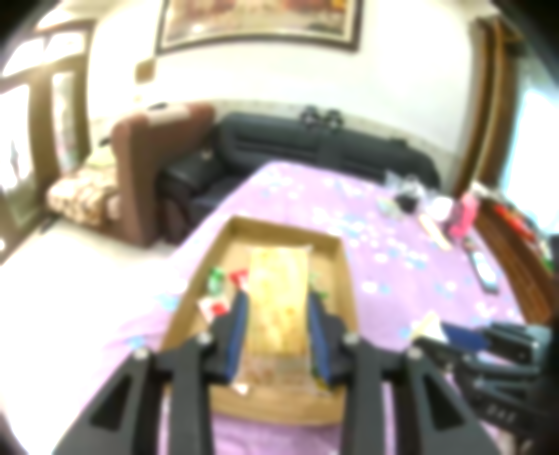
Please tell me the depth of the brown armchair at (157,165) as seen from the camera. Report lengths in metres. ~1.161 m
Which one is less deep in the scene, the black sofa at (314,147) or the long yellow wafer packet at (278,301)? the long yellow wafer packet
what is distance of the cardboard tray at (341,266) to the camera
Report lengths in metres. ~0.334 m
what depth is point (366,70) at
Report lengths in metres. ~1.180 m
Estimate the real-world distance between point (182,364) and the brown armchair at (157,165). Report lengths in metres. ~1.422 m
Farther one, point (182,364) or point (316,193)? point (316,193)
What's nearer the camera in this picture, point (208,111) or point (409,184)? point (409,184)
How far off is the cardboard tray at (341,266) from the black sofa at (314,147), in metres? ~1.305 m
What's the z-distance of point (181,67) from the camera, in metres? ~1.376 m
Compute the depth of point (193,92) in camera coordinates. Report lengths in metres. ~1.528 m
